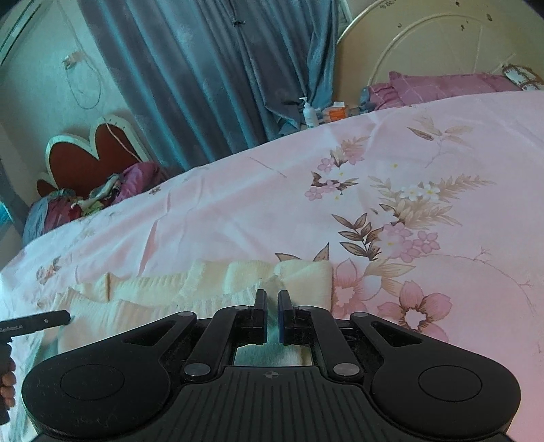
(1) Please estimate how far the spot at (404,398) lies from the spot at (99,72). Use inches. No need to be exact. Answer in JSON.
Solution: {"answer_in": 74}
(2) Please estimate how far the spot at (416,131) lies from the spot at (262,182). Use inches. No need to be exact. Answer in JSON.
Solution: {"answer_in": 8}
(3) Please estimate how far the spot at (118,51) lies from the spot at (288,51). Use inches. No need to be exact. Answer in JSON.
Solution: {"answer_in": 38}
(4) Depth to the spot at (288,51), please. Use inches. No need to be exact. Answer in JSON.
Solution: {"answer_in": 41}
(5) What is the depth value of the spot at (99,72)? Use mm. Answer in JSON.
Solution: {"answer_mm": 1086}
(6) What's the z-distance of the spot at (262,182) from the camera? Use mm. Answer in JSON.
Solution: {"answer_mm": 300}
